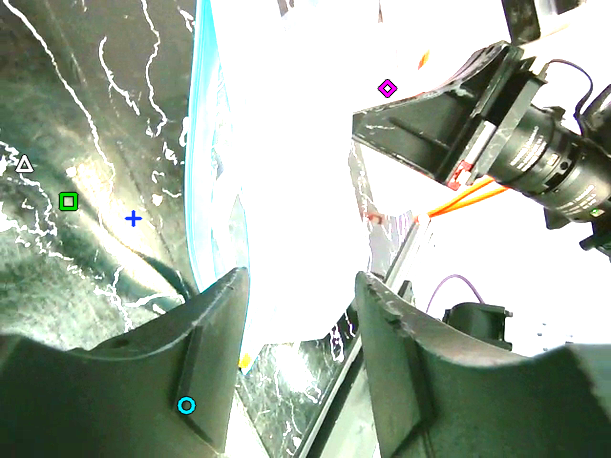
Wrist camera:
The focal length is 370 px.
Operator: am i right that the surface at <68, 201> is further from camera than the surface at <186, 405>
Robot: Yep
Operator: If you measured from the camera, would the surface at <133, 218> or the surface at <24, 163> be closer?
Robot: The surface at <24, 163>
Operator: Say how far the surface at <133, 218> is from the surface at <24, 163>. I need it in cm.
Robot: 5.6 cm
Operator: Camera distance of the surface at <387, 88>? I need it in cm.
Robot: 52.7 cm
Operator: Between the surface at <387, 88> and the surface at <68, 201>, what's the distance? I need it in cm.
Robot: 46.0 cm
